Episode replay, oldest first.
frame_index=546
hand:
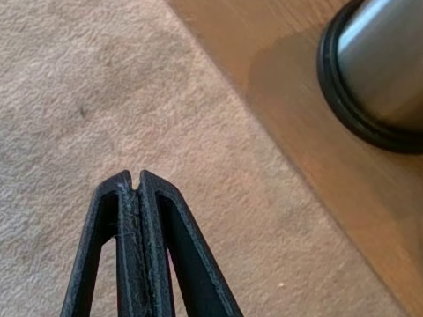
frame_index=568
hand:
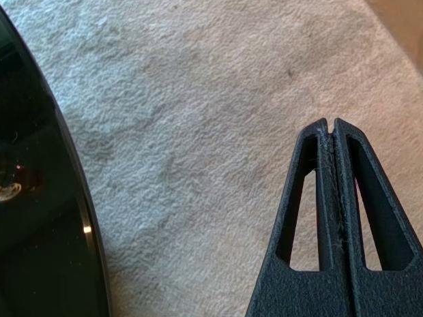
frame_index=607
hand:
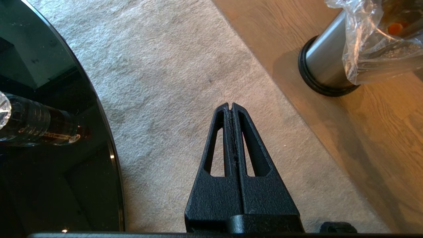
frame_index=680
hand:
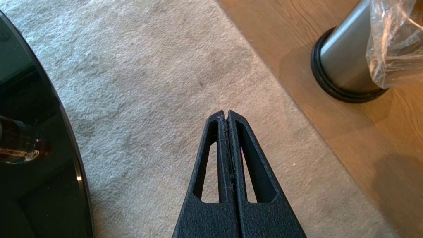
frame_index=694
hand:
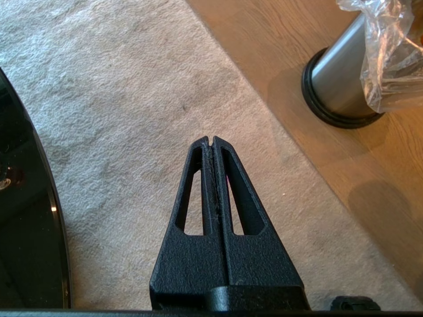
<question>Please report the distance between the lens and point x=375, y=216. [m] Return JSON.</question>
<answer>{"value_m": 0.728}</answer>
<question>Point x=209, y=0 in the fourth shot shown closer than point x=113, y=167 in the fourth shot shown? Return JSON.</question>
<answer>{"value": false}</answer>
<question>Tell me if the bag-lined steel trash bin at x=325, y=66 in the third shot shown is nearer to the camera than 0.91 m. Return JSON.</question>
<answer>{"value": true}</answer>
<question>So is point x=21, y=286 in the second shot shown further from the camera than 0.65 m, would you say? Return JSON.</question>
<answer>{"value": false}</answer>
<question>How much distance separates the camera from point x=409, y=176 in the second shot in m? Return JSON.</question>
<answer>{"value_m": 0.664}</answer>
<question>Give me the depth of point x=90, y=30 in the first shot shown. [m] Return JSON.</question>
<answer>{"value_m": 0.781}</answer>
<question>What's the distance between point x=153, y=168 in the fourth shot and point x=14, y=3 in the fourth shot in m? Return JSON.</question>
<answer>{"value_m": 0.666}</answer>
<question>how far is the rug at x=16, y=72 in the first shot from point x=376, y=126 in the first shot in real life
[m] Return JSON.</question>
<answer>{"value_m": 0.466}</answer>
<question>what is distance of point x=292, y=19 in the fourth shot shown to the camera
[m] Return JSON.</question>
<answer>{"value_m": 0.829}</answer>
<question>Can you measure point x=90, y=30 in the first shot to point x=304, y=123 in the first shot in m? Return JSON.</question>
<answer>{"value_m": 0.309}</answer>
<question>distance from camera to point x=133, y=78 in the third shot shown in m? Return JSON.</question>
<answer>{"value_m": 0.749}</answer>
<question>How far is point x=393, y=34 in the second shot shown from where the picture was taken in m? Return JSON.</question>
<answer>{"value_m": 0.722}</answer>
